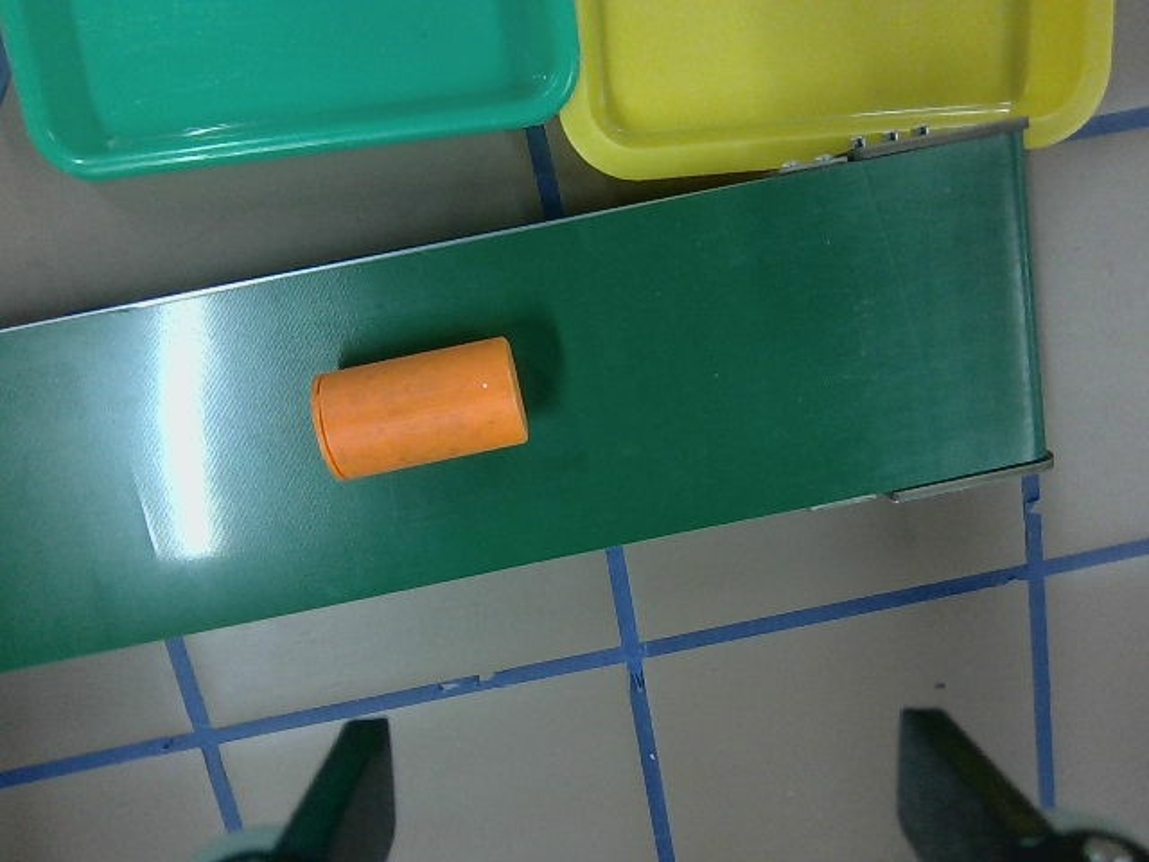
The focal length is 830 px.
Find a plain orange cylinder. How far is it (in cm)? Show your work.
Pixel: (437, 404)
Edge pixels: (317, 431), (517, 388)
Apparent span = √((517 - 317)² + (431 - 388)²) = 205 px
Actual span ≈ 8.1 cm
Depth = focal length × actual span / apparent span = 830 × 8.1 / 205 = 32.8 cm
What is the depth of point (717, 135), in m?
0.399
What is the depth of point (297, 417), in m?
0.365
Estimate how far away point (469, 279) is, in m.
0.357
